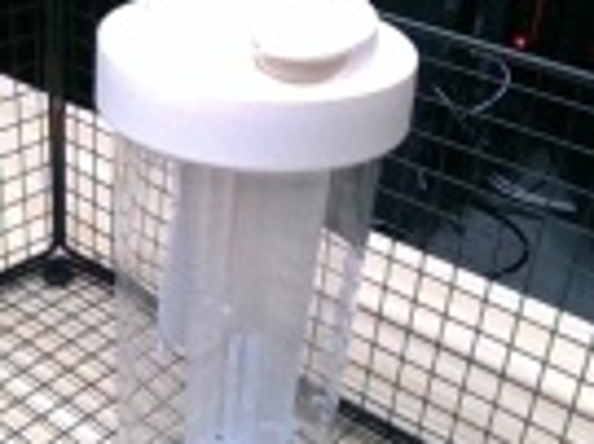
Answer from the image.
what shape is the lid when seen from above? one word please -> round
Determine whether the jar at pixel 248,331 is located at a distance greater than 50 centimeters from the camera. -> no
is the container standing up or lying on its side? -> it's standing upright.
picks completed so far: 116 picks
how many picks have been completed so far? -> 116 picks
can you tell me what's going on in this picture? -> a clear container with a white top is standing inside a black wire mesh enclosure. behind the mesh there's a pale surface and a dark area with some loose cables and a small red light.
